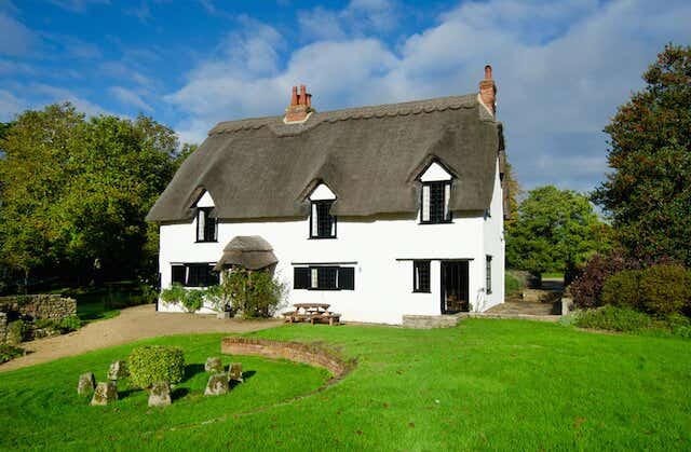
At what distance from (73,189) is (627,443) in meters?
29.7

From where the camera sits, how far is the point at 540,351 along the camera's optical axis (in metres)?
12.0

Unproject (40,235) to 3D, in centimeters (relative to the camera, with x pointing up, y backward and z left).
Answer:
(-53, -2877, 1654)

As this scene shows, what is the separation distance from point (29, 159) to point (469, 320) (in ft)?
118

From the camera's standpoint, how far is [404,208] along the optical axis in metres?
22.1

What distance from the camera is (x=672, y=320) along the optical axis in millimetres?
15594

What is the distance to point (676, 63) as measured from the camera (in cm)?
2253

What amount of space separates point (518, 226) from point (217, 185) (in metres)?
21.6

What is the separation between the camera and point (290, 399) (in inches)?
364

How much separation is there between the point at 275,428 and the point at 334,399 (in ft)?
4.82

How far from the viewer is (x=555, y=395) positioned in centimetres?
867

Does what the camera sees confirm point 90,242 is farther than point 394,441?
Yes

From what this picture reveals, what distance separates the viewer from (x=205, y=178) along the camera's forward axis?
2708cm

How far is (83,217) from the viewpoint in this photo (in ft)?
91.5

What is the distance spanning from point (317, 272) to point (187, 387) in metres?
12.5

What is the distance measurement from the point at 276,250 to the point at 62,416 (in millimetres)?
15246

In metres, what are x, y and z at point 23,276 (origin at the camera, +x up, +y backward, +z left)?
(-3.78, -39.47, 23.98)

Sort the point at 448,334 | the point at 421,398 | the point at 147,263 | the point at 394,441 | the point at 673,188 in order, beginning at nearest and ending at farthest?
the point at 394,441 → the point at 421,398 → the point at 448,334 → the point at 673,188 → the point at 147,263

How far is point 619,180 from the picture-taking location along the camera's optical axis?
2275 centimetres

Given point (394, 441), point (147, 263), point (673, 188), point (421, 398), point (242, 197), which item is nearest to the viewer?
point (394, 441)

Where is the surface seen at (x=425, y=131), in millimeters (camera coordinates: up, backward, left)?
(4486, -25047, -3798)

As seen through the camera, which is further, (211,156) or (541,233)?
(541,233)
